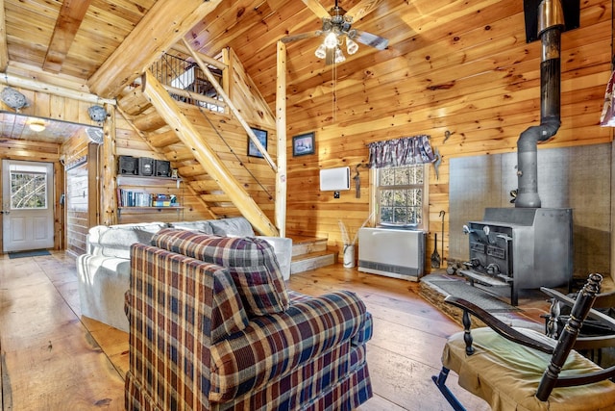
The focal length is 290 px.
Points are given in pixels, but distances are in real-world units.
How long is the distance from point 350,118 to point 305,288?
2838 millimetres

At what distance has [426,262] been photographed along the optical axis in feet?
13.4

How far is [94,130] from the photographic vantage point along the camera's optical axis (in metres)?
4.06

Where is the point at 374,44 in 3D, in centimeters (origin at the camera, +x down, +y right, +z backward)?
(-163, 68, -298)

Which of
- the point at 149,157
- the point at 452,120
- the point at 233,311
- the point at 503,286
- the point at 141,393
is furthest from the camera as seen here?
the point at 149,157

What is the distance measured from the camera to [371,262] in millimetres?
4359

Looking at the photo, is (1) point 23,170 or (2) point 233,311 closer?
(2) point 233,311

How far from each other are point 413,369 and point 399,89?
354 centimetres

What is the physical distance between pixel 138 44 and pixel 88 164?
116 inches

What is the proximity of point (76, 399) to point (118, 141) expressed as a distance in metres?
3.60

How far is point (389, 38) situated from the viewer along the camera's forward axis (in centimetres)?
374

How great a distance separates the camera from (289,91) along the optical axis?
17.4ft

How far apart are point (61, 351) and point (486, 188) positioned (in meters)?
4.38

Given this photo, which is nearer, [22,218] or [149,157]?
[149,157]

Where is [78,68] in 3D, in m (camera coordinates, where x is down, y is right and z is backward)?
(-1.64, -2.76, -3.53)

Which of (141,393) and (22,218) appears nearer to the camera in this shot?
(141,393)

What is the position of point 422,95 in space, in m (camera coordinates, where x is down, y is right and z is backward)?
(-1.49, 1.56, -3.99)

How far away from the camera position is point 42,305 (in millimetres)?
3102

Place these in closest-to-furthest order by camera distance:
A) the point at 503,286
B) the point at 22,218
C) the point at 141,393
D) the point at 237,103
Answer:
the point at 141,393, the point at 503,286, the point at 237,103, the point at 22,218

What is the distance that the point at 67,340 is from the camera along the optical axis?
92.5 inches

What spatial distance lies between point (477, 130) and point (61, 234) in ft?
28.4

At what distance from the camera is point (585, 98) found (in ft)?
9.52

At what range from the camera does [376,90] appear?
4.35 metres
